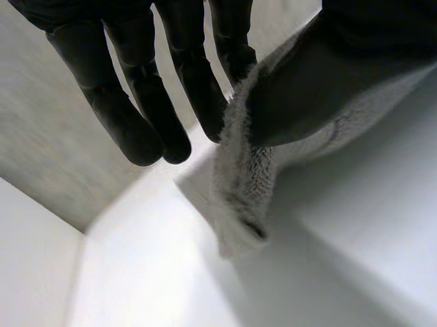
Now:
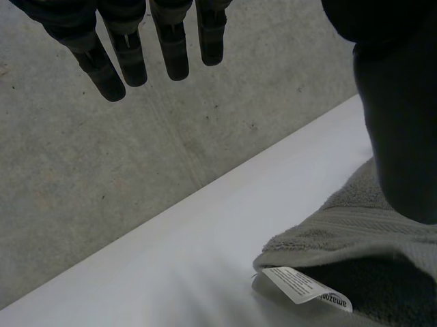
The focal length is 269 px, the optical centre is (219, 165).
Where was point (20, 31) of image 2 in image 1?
out of view
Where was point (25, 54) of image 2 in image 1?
out of view
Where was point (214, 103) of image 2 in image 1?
out of view
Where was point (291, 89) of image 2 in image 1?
out of view
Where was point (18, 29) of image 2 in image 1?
out of view
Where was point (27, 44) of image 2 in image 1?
out of view
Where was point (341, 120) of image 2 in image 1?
out of view
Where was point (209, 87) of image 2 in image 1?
out of view
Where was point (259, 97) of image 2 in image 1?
out of view
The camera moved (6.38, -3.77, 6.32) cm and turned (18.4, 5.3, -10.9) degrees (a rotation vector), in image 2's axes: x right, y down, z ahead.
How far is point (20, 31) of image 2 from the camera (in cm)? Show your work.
Match in image 1: out of view, so can't triangulate
Depth: about 52.2 cm
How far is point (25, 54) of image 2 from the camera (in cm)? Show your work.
Match in image 1: out of view, so can't triangulate
Depth: about 52.6 cm
